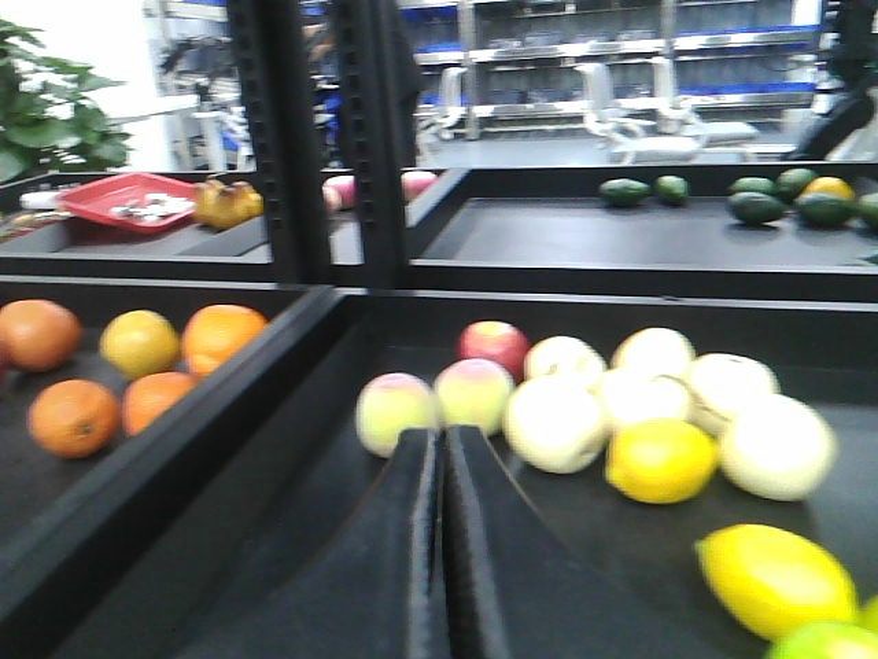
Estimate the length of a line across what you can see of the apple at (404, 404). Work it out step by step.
Actual span ≈ 7.7 cm
Endpoints: (356, 431), (431, 390)
Span in pixels = sqrt((431 - 356)^2 + (431 - 390)^2) = 85 px
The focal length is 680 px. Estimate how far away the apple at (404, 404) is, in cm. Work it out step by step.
Depth = focal length * actual span / span in pixels = 680 * 7.7 / 85 = 61.6 cm
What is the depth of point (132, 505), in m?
0.48
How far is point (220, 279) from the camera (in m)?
1.03
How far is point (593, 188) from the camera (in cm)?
153.5
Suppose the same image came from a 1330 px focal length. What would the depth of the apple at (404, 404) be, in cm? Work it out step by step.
Depth = focal length * actual span / span in pixels = 1330 * 7.7 / 85 = 120.5 cm
